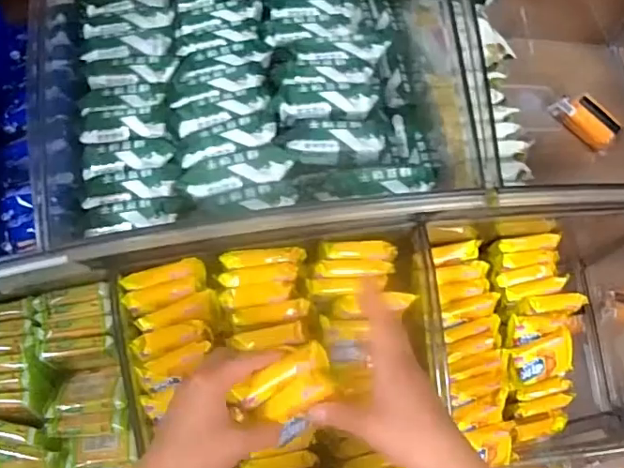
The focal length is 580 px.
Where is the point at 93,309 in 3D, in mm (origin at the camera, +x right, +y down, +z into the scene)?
(-217, 66, 541)

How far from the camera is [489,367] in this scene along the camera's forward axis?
22.77 inches

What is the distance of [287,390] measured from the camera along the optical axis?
1.304 feet

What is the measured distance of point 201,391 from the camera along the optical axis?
1.175ft

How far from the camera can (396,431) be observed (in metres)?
0.353

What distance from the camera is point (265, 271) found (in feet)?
1.754

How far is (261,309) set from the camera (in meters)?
0.529

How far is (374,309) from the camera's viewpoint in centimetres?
39.2

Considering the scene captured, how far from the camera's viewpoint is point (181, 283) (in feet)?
1.733

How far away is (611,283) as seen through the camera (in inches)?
30.14
